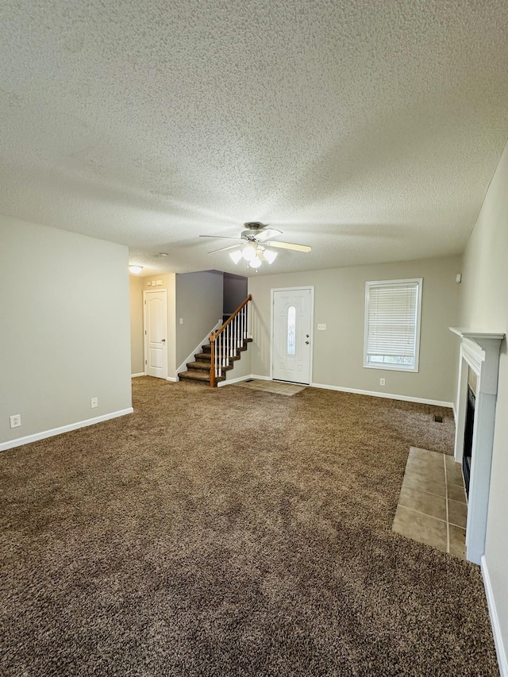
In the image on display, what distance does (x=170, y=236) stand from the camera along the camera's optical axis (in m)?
3.61

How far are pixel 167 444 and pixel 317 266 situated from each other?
399 centimetres

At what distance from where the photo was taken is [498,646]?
1252mm

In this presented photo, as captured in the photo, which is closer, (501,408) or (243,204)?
(501,408)

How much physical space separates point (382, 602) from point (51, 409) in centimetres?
373

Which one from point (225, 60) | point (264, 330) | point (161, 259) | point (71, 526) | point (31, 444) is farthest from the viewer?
point (264, 330)

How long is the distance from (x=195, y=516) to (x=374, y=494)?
4.77 ft

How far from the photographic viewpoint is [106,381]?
4121mm

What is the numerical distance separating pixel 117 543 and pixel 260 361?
5.19 metres

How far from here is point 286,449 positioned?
10.6ft

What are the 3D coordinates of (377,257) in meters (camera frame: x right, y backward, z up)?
(1.98, -4.70, 1.30)

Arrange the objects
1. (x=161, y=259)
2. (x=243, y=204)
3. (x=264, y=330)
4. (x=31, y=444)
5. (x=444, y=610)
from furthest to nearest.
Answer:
(x=264, y=330) → (x=161, y=259) → (x=31, y=444) → (x=243, y=204) → (x=444, y=610)

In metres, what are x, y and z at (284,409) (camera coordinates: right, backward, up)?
(0.48, -4.63, -1.13)

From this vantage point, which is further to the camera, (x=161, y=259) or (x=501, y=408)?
(x=161, y=259)

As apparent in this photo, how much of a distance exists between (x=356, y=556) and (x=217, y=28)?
2.66 metres

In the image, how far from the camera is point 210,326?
7.61m

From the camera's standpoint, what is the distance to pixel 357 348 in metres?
5.54

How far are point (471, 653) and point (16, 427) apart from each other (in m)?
4.08

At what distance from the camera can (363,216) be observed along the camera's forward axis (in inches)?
114

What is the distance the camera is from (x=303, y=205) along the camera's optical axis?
8.64ft

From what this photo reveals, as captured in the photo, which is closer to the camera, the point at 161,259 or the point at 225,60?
the point at 225,60

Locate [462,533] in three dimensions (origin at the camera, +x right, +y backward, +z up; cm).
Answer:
(142, -200, -133)

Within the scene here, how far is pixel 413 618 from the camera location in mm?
1406
